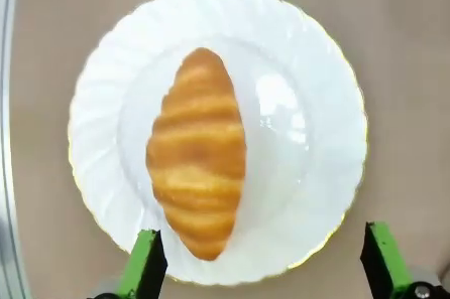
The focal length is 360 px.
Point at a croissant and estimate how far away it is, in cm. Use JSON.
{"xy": [196, 152], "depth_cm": 22.2}
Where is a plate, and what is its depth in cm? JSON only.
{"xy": [325, 88], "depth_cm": 25.4}
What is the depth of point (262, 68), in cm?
26.0
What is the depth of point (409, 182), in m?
0.261
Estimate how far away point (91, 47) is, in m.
0.274
